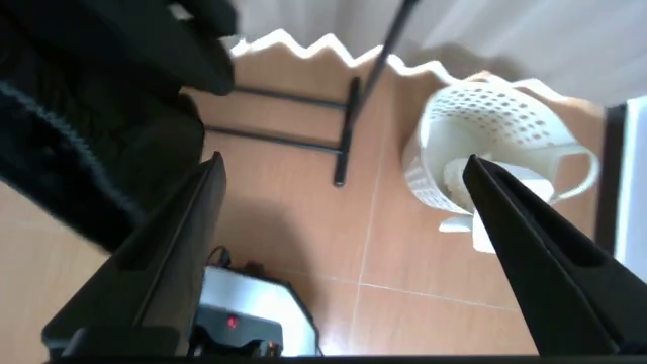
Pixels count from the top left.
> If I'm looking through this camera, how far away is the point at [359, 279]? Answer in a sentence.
It's about 116 centimetres away.
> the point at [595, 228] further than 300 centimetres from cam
No.
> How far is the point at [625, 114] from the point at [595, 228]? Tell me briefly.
About 43 centimetres.
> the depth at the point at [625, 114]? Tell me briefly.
Around 120 centimetres.
